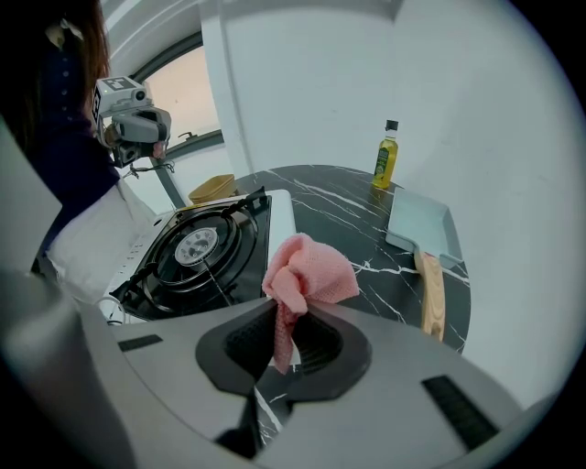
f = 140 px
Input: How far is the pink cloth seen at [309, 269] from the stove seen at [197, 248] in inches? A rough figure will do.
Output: approx. 7 in
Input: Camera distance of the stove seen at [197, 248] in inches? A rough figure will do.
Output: approx. 7 in
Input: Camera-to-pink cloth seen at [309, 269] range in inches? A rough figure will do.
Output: approx. 4 in
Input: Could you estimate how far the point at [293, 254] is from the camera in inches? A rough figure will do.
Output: approx. 4 in
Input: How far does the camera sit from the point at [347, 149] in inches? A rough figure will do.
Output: approx. 29 in
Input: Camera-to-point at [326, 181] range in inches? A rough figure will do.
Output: approx. 18 in
